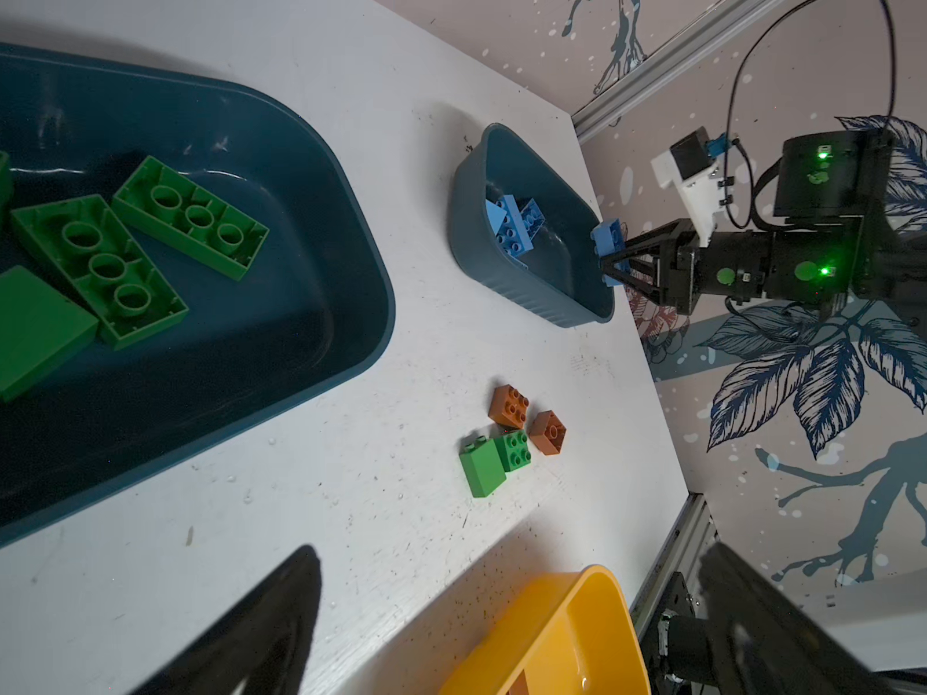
Would a 5 cm slot accommodate the green brick at <159, 204> widthwise? Write 1 for yes and 0 for no. 1
Next: the brown lego at <548, 432> or the oblong green lego at <73, 235>, which is closer to the camera? the oblong green lego
distance from the brown lego at <548, 432> to the green brick at <159, 204>? 34.7 cm
